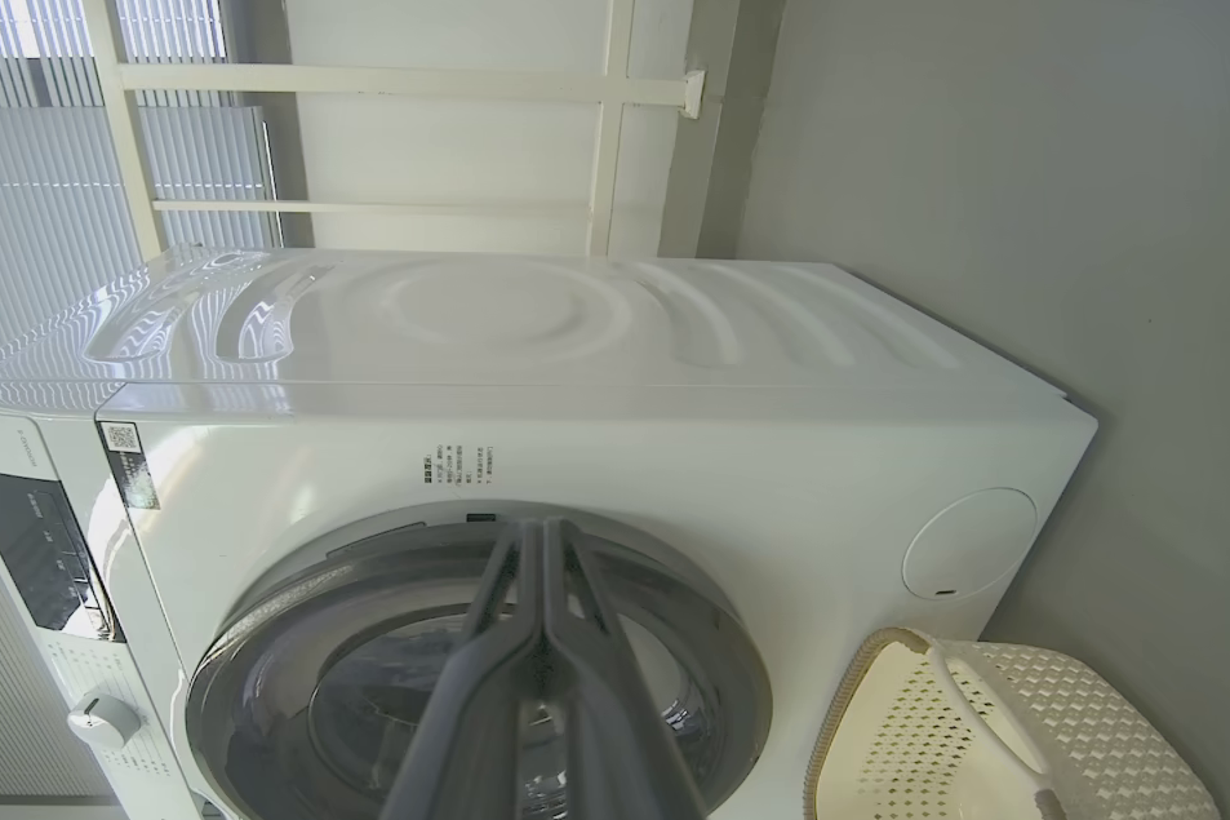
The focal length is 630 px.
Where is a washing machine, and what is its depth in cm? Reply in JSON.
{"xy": [256, 447], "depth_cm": 38.1}
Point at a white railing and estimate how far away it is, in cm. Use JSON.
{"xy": [605, 89], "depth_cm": 98.4}
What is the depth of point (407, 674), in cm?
48.2
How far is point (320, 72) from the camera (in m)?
0.950
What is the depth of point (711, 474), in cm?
40.9
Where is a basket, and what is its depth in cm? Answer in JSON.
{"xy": [950, 806], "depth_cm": 55.4}
